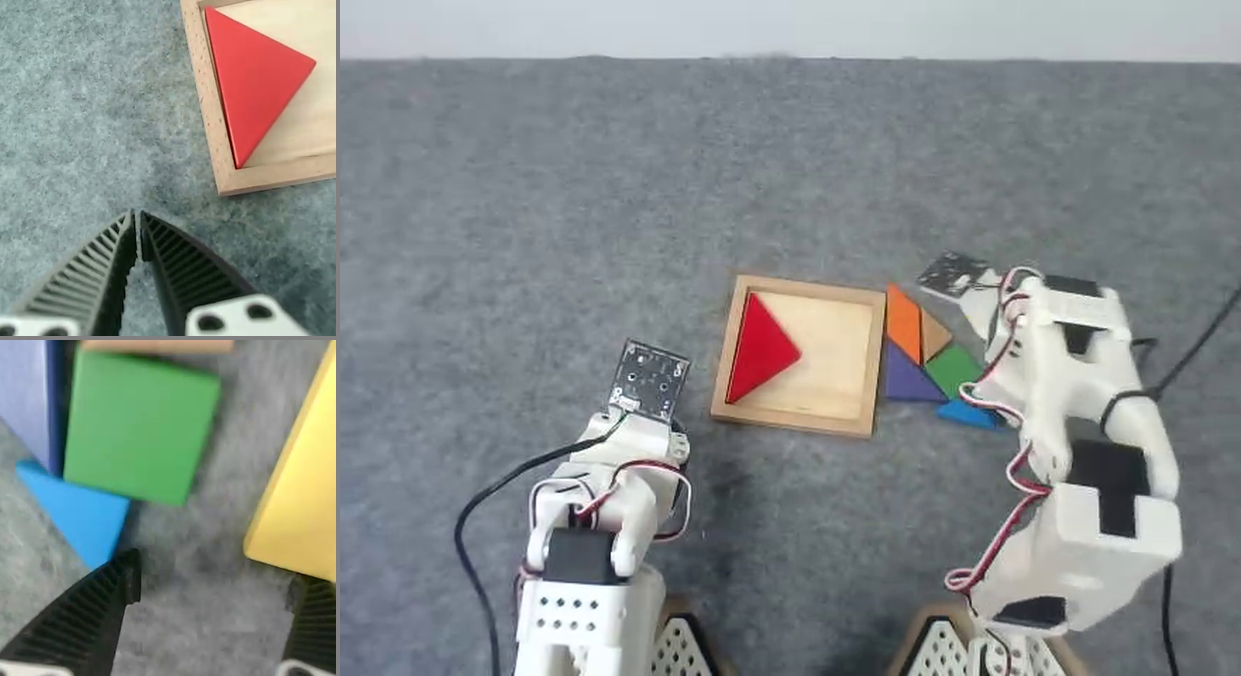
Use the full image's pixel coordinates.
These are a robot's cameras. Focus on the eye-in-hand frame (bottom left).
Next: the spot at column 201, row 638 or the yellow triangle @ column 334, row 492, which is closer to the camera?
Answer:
the yellow triangle @ column 334, row 492
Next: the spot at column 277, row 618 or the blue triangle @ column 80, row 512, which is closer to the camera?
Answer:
the blue triangle @ column 80, row 512
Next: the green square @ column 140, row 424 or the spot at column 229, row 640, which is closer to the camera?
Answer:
the green square @ column 140, row 424
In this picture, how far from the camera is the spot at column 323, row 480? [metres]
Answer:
roughly 0.099 metres
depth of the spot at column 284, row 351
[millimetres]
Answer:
roughly 87 millimetres
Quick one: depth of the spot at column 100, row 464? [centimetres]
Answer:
roughly 9.7 centimetres
